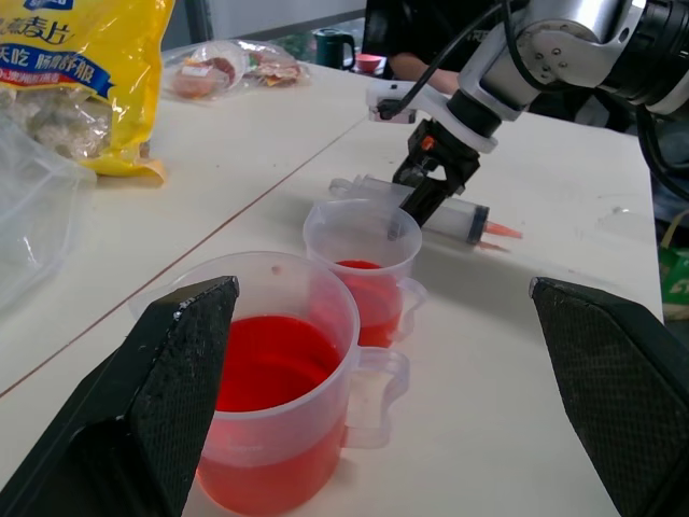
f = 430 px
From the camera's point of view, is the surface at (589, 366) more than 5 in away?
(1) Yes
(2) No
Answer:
(2) No
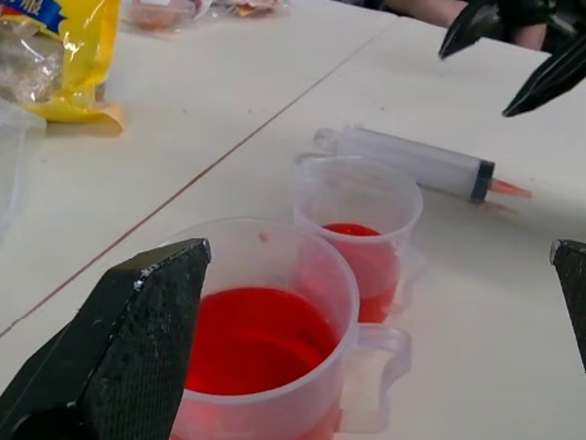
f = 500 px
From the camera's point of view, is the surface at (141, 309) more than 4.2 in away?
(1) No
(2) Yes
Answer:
(1) No
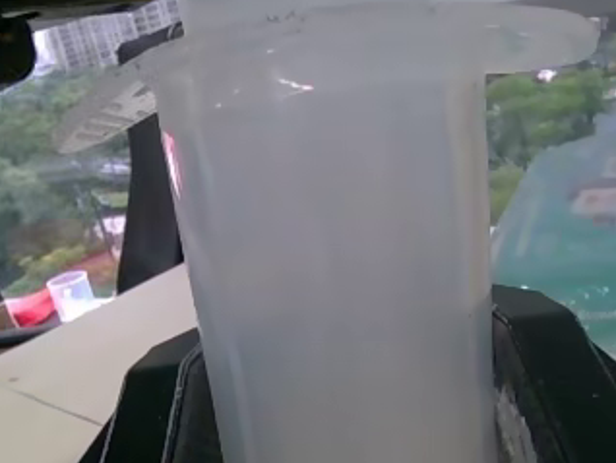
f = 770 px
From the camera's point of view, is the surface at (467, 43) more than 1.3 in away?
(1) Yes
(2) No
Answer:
(1) Yes
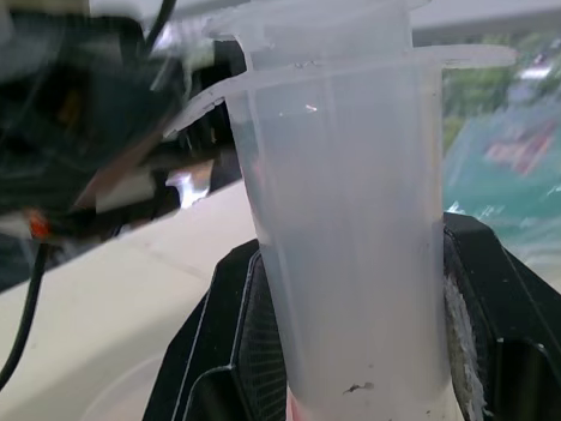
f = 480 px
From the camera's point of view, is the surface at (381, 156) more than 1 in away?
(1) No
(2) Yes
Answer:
(2) Yes
